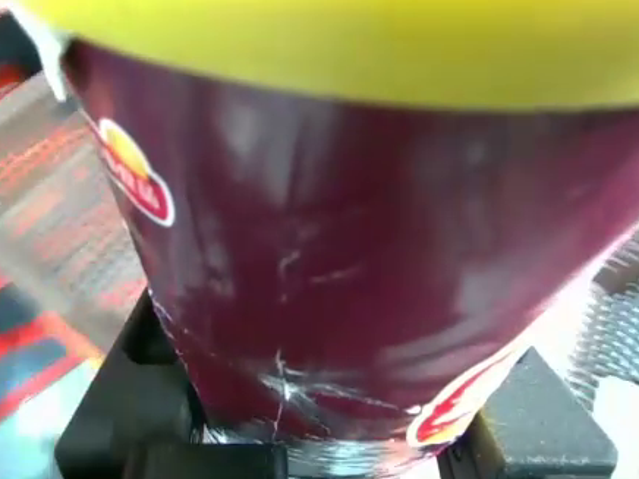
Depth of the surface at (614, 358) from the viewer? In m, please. 0.443
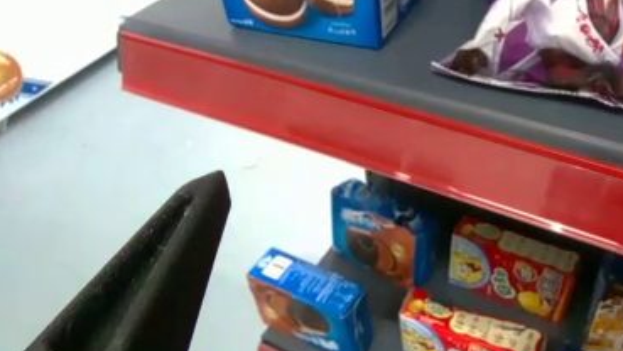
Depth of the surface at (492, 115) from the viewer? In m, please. 0.282
